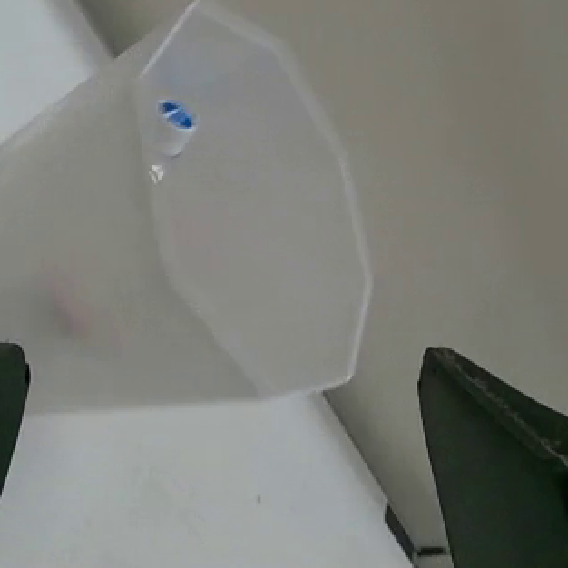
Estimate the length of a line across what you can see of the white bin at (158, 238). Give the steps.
Real size ≈ 17.7 cm
Edges: (27, 127), (224, 398)
Size in pixels = √((224 − 27)² + (398 − 127)²) = 335 px
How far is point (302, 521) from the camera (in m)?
0.841
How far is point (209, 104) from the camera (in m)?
0.454
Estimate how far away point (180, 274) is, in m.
0.298
